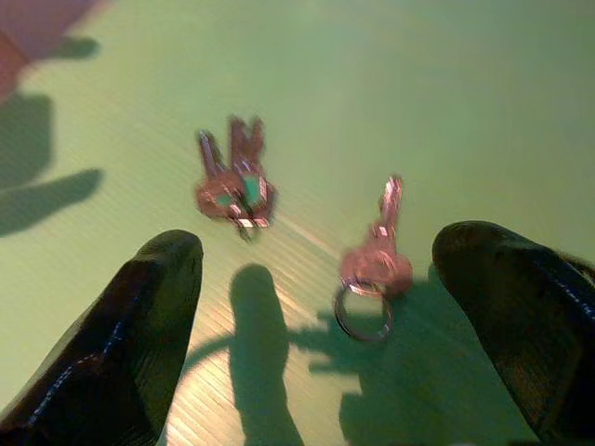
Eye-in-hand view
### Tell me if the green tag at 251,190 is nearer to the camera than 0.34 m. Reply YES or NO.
YES

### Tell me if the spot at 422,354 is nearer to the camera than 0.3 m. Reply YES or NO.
YES

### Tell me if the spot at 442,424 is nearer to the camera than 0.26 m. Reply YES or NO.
YES

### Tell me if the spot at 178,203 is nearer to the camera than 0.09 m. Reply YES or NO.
NO

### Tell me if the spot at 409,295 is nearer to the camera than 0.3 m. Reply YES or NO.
YES

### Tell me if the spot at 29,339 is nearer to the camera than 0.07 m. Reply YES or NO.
NO

